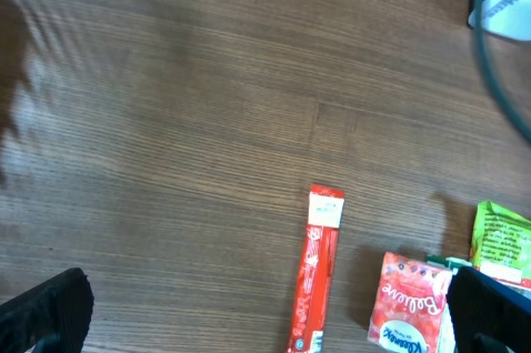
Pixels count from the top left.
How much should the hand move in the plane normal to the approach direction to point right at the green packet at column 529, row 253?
230 mm to the right, 143 mm down
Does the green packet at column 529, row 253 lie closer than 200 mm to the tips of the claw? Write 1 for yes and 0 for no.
0
